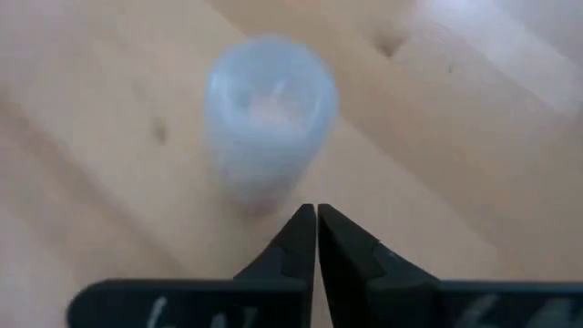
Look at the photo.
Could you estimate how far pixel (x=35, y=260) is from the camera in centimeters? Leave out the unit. 10
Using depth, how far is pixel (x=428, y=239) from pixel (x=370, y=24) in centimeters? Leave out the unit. 12
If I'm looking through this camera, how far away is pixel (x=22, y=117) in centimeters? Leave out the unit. 12
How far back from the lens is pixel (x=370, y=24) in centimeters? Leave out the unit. 17
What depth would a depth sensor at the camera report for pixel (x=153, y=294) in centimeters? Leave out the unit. 3
